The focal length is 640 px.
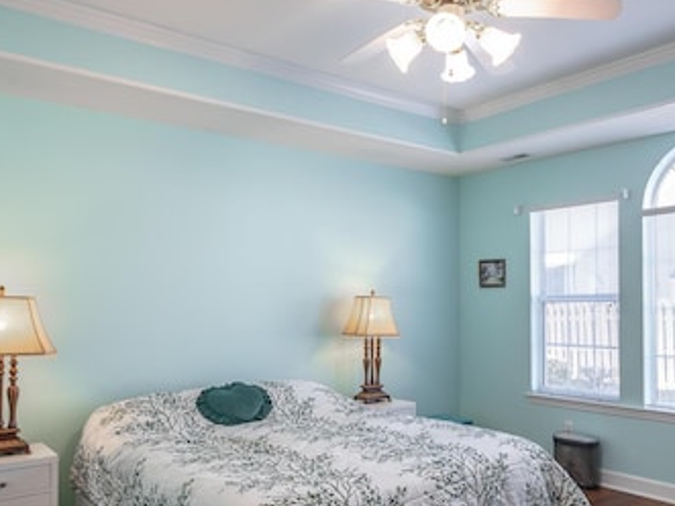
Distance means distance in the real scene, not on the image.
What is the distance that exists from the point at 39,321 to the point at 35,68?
1234mm

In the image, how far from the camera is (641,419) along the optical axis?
4200 mm

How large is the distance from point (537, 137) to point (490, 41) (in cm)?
192

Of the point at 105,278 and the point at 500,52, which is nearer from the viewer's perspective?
the point at 500,52

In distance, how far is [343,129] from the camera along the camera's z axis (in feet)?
14.1

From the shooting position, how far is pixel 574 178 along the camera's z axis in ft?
15.6

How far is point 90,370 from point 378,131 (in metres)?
2.35

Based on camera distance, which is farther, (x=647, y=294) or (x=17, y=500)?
(x=647, y=294)

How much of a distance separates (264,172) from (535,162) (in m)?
2.13

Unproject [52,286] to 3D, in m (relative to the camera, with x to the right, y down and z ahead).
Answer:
(-1.55, 0.20, 3.78)

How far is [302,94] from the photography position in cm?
415

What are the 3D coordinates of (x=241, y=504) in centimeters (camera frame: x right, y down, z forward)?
(-32, 86, 220)

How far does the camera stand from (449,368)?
5515mm

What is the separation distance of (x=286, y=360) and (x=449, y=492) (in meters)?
2.23

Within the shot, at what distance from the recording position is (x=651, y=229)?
14.1ft

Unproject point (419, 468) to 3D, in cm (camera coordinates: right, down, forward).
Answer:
(34, 88, 257)

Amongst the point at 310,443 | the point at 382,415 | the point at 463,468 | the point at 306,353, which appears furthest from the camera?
the point at 306,353

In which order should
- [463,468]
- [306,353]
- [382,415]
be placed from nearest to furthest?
[463,468] < [382,415] < [306,353]

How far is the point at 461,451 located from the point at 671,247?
240cm

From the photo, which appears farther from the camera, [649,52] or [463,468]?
[649,52]

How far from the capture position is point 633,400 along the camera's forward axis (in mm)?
4274

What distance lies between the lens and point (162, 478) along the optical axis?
8.79 feet

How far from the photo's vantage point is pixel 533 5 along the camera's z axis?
2.48 meters
